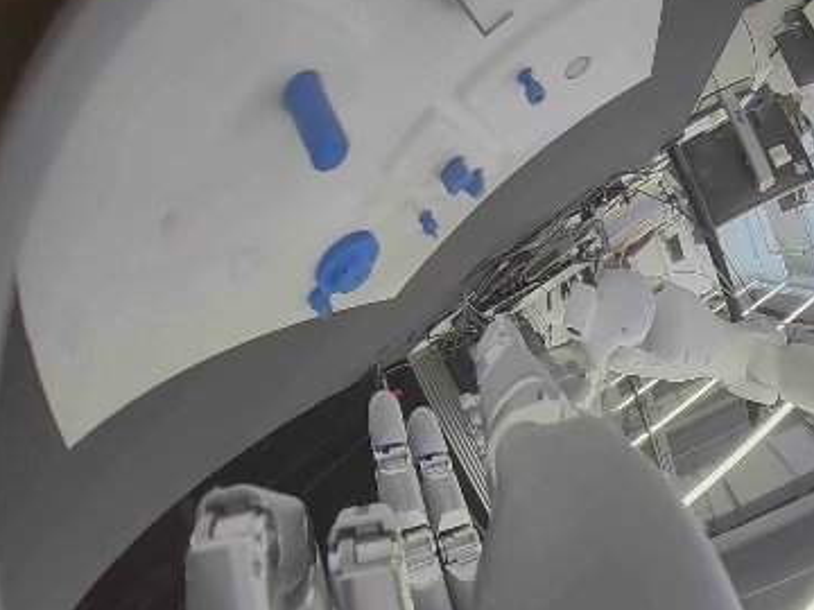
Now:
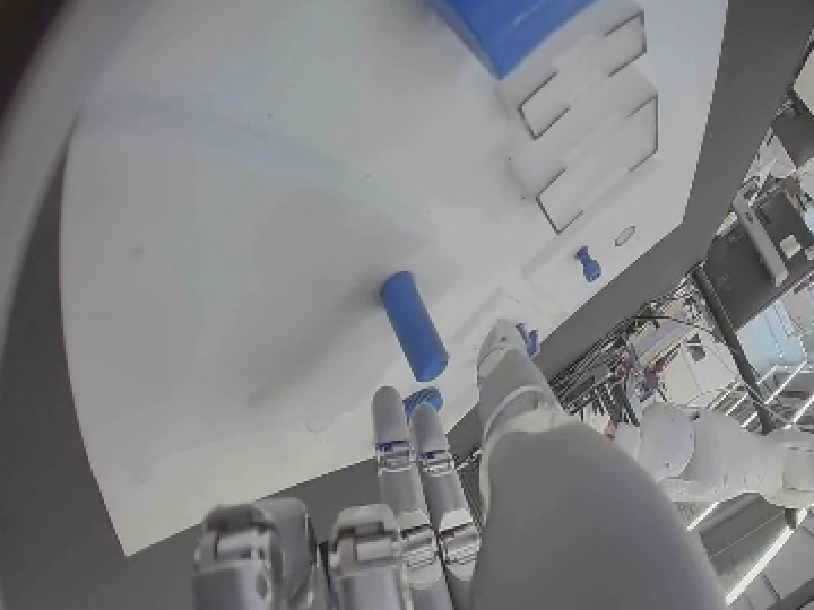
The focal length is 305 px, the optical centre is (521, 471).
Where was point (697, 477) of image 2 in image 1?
[657, 350]
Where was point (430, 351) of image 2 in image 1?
[328, 132]
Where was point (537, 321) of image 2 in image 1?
[480, 158]
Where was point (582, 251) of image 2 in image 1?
[524, 74]
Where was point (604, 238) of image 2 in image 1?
[552, 64]
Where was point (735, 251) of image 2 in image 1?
[721, 147]
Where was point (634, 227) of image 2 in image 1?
[588, 58]
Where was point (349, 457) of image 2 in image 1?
[283, 316]
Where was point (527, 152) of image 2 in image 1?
out of view
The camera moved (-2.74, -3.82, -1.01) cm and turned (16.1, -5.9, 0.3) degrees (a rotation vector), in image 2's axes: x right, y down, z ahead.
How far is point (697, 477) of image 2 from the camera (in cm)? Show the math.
Match in image 1: (657, 350)
Lens distortion: too large to triangulate
Depth by eye ≈ 38.0 cm
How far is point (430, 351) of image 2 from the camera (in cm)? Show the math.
Match in image 1: (328, 132)
Lens distortion: too large to triangulate
Depth by eye ≈ 11.7 cm
